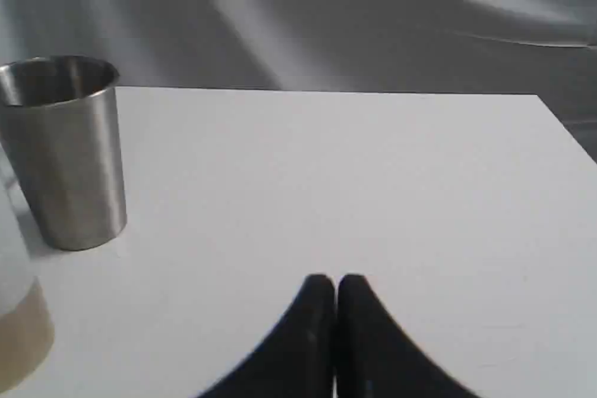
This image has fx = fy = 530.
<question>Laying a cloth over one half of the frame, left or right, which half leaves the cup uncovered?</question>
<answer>Right.</answer>
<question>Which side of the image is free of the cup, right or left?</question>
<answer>Right.</answer>
